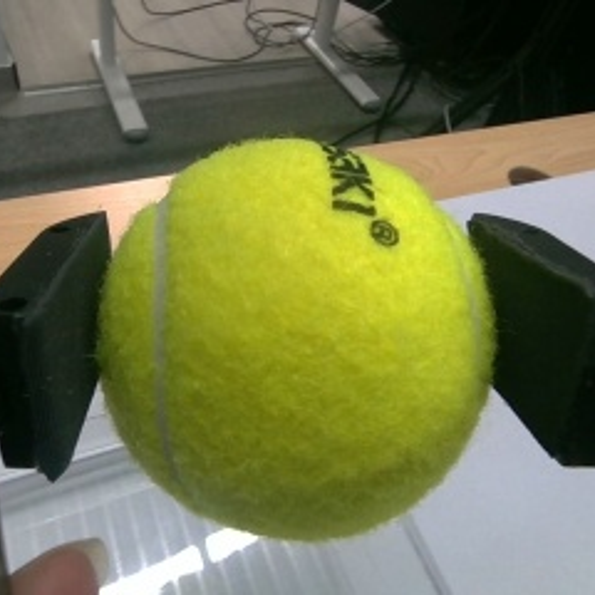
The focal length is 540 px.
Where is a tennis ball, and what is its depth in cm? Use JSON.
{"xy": [293, 348], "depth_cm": 7.5}
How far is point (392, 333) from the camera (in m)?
0.077
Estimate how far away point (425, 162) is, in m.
0.487
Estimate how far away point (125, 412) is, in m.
0.089
